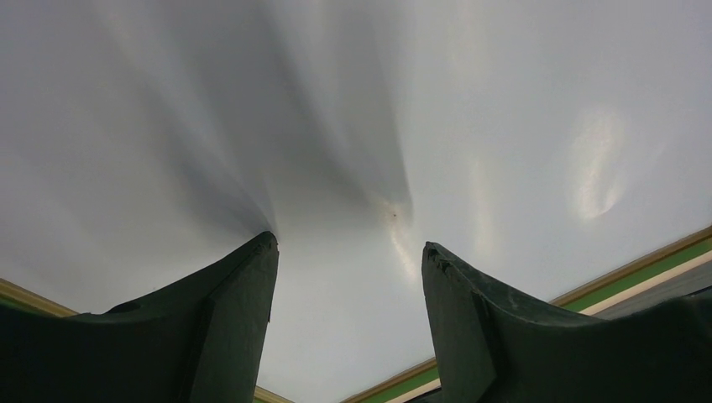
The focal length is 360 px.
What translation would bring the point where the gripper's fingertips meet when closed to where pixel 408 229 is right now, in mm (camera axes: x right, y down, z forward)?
(28, -5, 23)

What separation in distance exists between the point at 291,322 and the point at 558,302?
0.602 feet

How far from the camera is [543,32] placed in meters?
0.12

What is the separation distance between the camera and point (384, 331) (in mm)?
228

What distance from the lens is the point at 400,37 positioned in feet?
0.37

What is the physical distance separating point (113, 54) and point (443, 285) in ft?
0.38

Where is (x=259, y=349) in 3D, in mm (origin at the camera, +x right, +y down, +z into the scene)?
(-34, 51, 125)

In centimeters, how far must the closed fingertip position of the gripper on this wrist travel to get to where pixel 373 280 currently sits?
5.0

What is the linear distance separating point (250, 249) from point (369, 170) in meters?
0.05

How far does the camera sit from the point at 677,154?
0.18 m

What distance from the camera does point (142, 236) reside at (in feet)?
0.45

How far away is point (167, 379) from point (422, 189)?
0.389ft

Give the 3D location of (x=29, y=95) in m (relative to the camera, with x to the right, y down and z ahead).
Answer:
(-0.090, -0.029, 0.099)

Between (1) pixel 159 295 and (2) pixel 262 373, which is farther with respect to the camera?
(2) pixel 262 373

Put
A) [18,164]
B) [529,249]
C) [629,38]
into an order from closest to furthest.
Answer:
[18,164]
[629,38]
[529,249]

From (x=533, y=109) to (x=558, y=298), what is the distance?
0.546 ft

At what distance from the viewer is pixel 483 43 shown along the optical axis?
12.1 cm

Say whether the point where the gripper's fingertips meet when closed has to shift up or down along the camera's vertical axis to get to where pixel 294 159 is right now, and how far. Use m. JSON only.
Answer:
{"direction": "up", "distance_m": 0.034}

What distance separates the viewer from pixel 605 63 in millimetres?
138

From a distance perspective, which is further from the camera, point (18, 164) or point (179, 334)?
point (18, 164)

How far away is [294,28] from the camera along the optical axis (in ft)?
0.34

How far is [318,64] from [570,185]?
141 millimetres

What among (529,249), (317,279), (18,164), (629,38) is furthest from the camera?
(529,249)

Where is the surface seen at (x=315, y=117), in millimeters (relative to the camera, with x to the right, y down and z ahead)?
(-14, -29, 124)

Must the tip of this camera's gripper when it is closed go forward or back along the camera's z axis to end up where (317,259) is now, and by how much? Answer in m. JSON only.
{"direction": "forward", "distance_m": 0.021}

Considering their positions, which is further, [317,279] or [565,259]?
[565,259]

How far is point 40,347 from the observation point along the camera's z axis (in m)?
0.04
